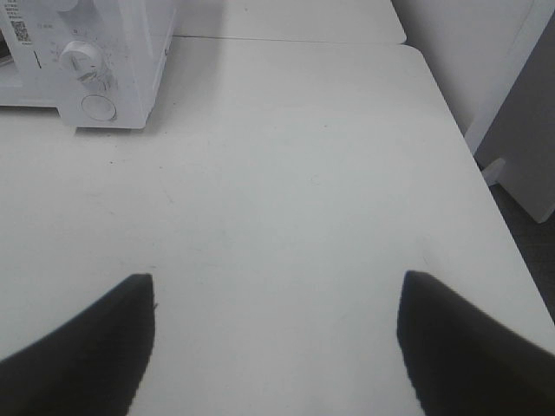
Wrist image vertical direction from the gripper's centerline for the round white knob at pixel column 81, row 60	Up
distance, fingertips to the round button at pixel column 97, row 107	0.44 m
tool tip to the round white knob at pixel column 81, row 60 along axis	0.35 m
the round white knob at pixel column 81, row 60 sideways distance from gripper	Left 0.18 m
